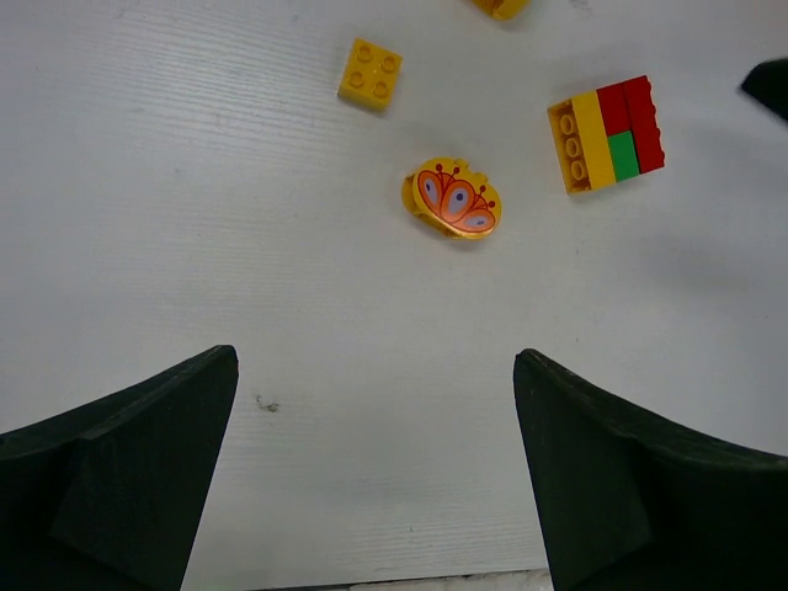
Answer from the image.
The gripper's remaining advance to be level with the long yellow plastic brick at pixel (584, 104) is two hundred nineteen millimetres.
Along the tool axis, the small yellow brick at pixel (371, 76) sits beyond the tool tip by two hundred eleven millimetres.
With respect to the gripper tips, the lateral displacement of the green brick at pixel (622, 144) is one hundred sixty-two millimetres to the right.
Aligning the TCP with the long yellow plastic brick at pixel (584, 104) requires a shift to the right.
